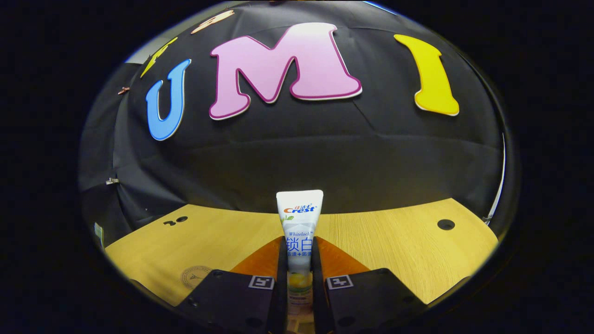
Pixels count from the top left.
[INFO] distance from the toothpaste at [299, 218] to the point at [325, 97]: 0.268 meters.
[INFO] closest between the point at [188, 178] and the toothpaste at [299, 218]: The toothpaste at [299, 218].
[INFO] the point at [213, 118] depth estimate: 0.314 meters.
